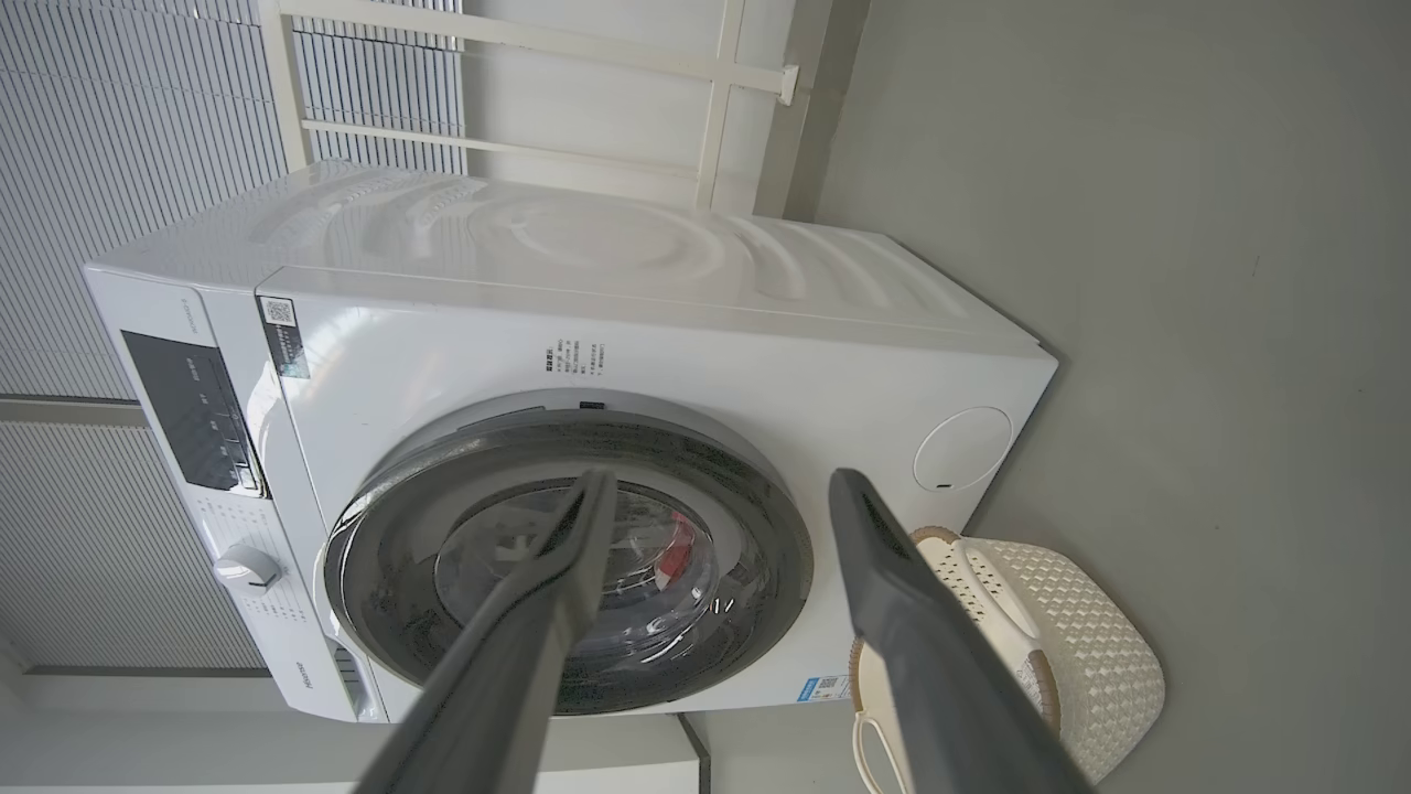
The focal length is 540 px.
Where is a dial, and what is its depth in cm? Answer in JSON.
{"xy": [249, 568], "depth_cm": 52.0}
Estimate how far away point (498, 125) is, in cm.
120.3
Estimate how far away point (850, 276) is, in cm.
64.7
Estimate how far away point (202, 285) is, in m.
0.378
